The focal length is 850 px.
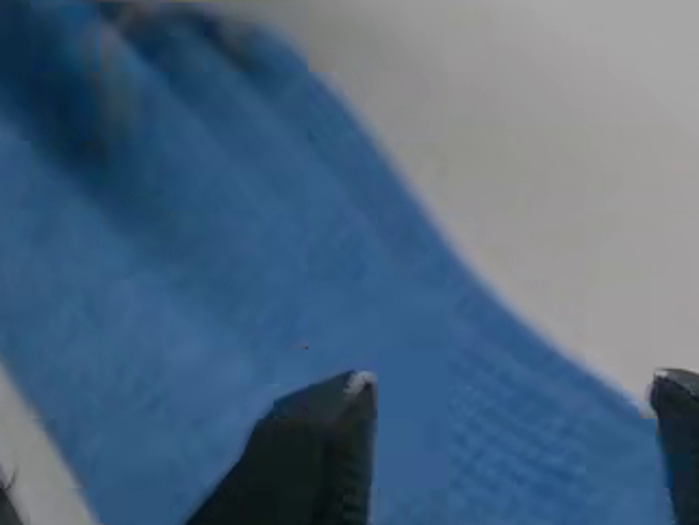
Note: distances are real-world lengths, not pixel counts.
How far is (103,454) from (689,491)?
0.356 feet

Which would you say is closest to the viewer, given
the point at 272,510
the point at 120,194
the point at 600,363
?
the point at 272,510

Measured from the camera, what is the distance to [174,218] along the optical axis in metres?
0.188

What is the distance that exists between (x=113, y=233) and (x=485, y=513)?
0.101 metres

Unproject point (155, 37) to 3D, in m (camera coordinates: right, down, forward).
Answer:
(-0.048, -0.055, 0.219)

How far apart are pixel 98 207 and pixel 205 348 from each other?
0.155ft

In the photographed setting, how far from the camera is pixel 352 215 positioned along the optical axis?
7.19 inches

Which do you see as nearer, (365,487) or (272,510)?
(272,510)

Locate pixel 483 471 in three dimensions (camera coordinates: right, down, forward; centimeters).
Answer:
(2.3, 3.6, 14.1)

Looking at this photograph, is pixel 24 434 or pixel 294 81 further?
pixel 294 81

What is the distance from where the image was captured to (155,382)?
0.537 ft

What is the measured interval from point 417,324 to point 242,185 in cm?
5.2

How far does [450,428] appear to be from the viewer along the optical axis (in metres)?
0.148

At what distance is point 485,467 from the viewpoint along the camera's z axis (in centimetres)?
14.2

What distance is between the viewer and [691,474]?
0.084 metres

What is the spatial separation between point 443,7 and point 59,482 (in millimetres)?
148

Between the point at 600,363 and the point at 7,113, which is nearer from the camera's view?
the point at 600,363

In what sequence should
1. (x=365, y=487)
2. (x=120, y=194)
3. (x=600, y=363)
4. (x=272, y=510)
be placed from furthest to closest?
(x=120, y=194), (x=600, y=363), (x=365, y=487), (x=272, y=510)

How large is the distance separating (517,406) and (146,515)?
0.067 m

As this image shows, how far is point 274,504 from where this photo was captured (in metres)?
0.068

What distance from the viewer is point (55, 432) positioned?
0.163 metres

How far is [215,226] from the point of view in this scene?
185 mm

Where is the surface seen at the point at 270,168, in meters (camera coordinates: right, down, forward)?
(-0.017, -0.020, 0.191)
